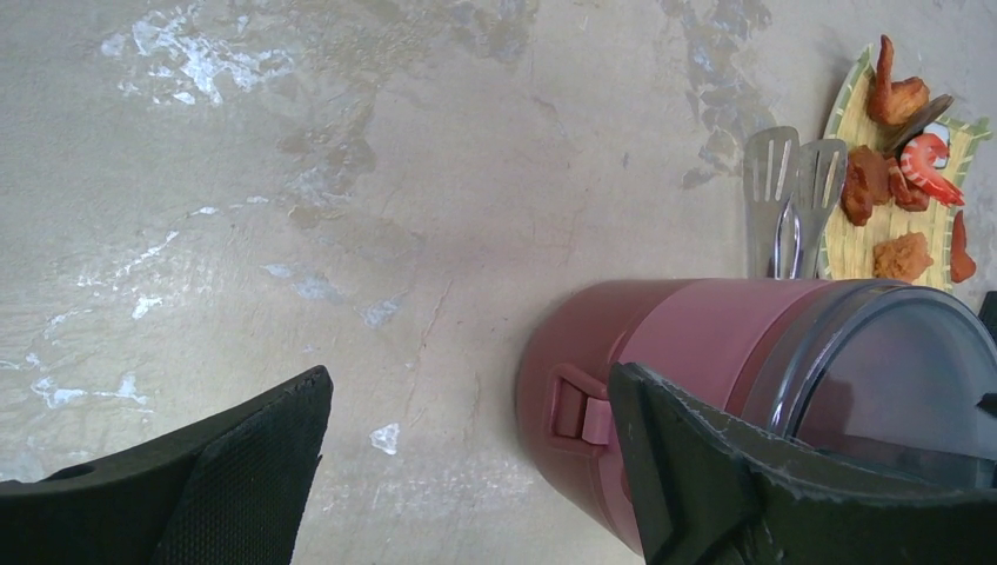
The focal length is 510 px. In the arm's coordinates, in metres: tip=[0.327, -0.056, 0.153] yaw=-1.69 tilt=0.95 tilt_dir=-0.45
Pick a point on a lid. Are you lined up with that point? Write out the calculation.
Lid: at (881, 364)
Spot straight below the gripper: (382, 339)
Offset right in the image ≈ 0.137 m
Offset up in the image ≈ -0.002 m
Image right, in the arm's axes = (cos(yaw), sin(yaw)) = (cos(-1.69), sin(-1.69)) = (-0.119, -0.993)
Image up, in the arm's axes = (-sin(yaw), cos(yaw)) = (0.993, -0.119)
Move = offset right · image right + offset up · image up = 0.137 · (-0.119, -0.993) + (-0.002) · (0.993, -0.119) = (-0.018, -0.136) m
New position = tip + move = (0.327, -0.056) + (-0.018, -0.136) = (0.309, -0.192) m
Length of the move = √((-0.018)² + (-0.136)²) = 0.137 m
Lined up (within 0.02 m)? 0.137 ≥ 0.02, so no
